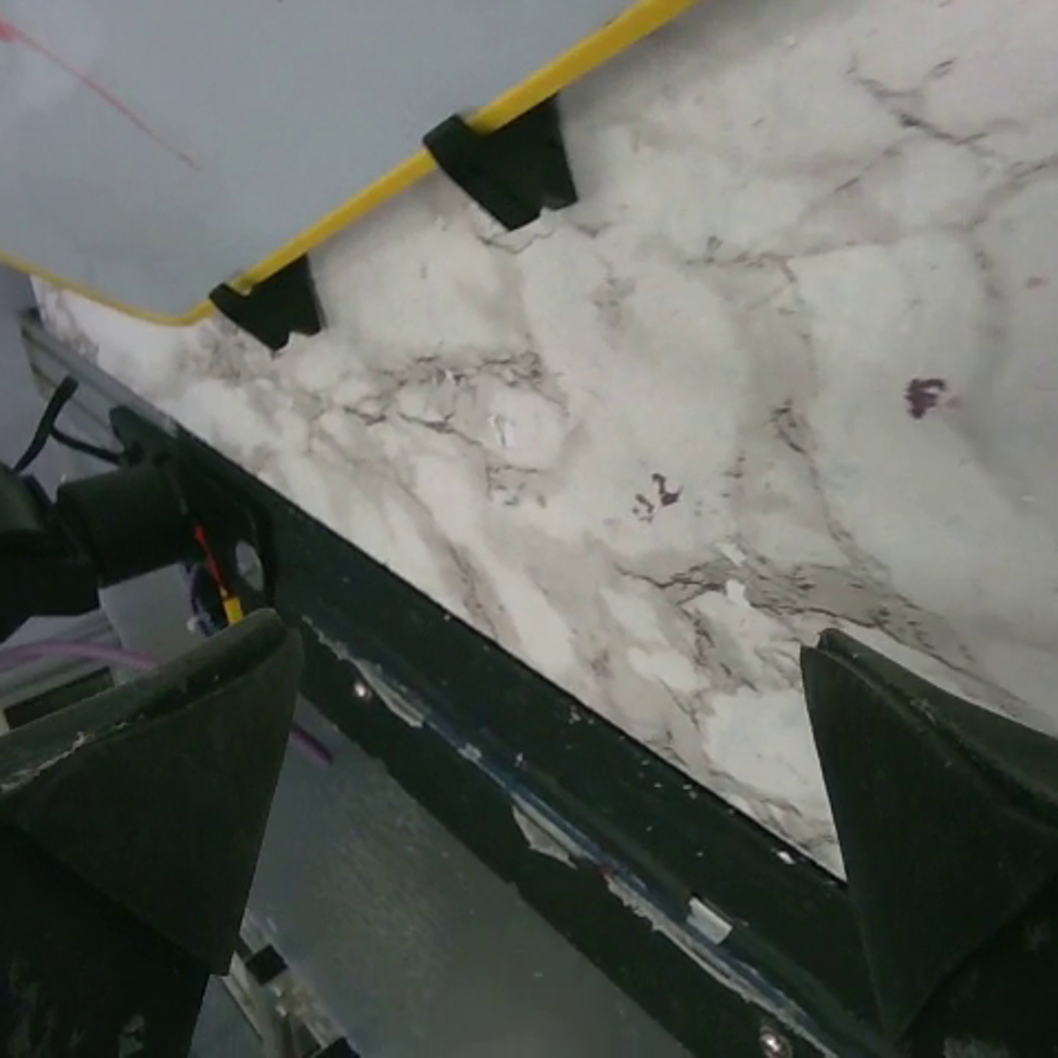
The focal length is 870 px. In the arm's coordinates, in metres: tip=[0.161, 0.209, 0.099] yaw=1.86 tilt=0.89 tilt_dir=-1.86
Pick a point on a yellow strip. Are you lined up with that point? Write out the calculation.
Yellow strip: at (406, 177)
Where the gripper would land if it went straight down: (825, 508)
Offset right in the picture ≈ -0.118 m
Offset up in the picture ≈ 0.072 m
Picture right, in the arm's axes = (cos(yaw), sin(yaw)) = (cos(1.86), sin(1.86)) = (-0.285, 0.958)
Picture up, in the arm's axes = (-sin(yaw), cos(yaw)) = (-0.958, -0.285)
Move = offset right * picture right + offset up * picture up = -0.118 * (-0.285, 0.958) + 0.072 * (-0.958, -0.285) = (-0.035, -0.134) m
New position = tip + move = (0.161, 0.209) + (-0.035, -0.134) = (0.126, 0.075) m
Length of the move = sqrt((-0.035)^2 + (-0.134)^2) = 0.138 m
Lined up (within 0.02 m)? 0.138 >= 0.02, so no
